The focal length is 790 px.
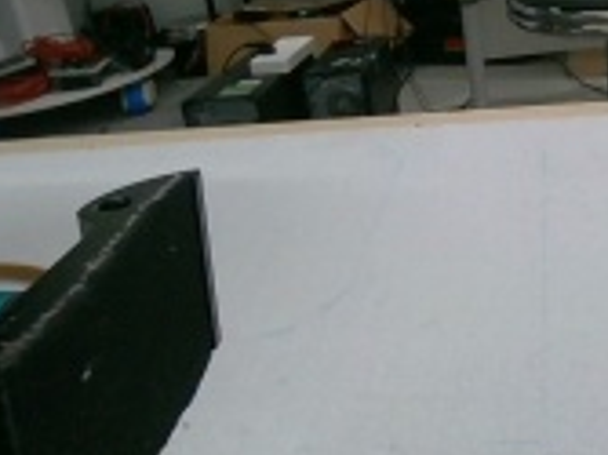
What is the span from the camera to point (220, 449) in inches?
9.05

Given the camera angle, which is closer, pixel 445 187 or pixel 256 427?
pixel 256 427

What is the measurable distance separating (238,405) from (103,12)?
127.26 inches

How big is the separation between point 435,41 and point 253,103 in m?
1.418

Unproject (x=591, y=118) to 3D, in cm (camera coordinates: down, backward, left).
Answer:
(-5.8, -40.2, -15.3)

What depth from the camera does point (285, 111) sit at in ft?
5.811

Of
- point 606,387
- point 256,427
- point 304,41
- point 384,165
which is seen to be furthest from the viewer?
point 304,41

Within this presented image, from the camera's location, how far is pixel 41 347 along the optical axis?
69 millimetres

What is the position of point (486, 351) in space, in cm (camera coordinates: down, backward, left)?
(3.8, -24.2, -5.7)

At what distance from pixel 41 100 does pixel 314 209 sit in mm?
2673

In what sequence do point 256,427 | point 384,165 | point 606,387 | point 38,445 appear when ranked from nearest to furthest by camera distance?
point 38,445 < point 606,387 < point 256,427 < point 384,165

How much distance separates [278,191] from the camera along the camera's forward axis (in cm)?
39.0

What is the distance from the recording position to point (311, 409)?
236 mm

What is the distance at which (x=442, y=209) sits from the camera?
33.8 centimetres

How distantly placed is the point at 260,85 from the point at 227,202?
4.507 ft

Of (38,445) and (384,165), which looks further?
(384,165)

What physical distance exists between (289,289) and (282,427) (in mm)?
78

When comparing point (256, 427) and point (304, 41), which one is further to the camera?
point (304, 41)

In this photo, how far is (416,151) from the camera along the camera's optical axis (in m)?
0.406

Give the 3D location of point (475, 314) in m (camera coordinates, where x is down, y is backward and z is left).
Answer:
(0.029, -0.261, -0.057)

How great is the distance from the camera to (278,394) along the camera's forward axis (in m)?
0.246

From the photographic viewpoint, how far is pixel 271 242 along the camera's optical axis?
342 millimetres

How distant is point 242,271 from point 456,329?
0.100m
